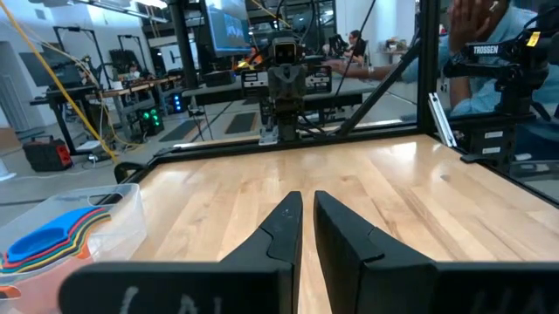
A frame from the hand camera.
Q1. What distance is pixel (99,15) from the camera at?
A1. 498.2 centimeters.

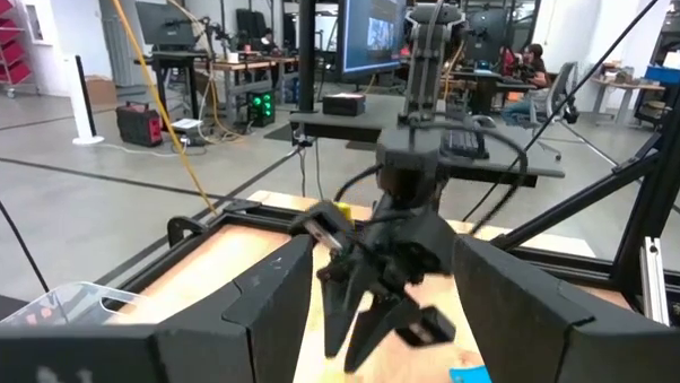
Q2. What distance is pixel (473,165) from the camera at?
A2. 99.9 centimeters.

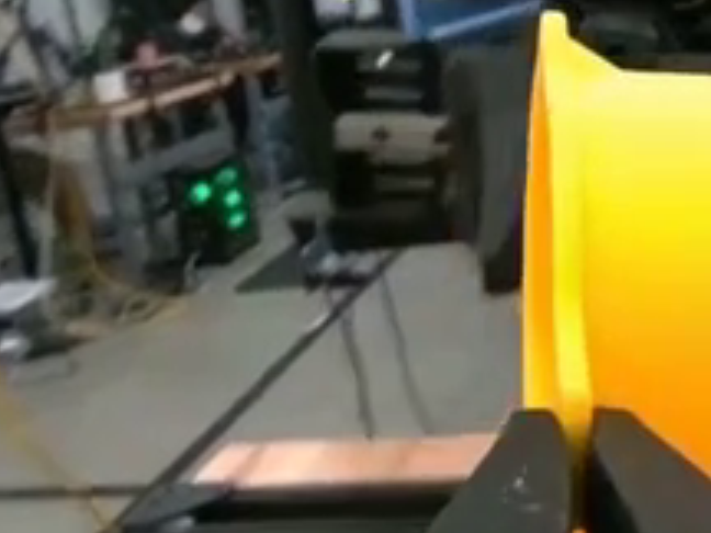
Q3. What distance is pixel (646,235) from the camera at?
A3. 12.7 centimeters.

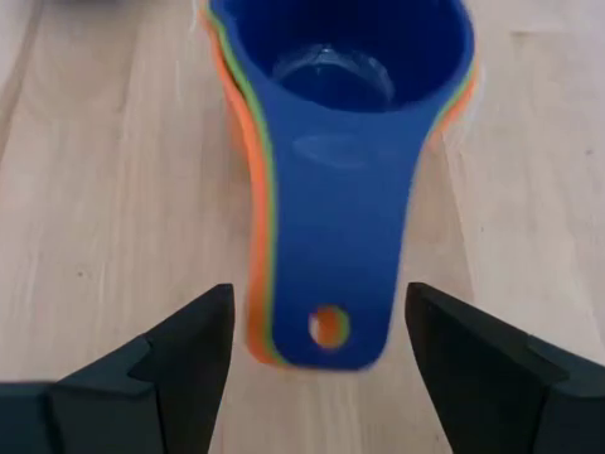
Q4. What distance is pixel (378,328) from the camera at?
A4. 9.6 centimeters.

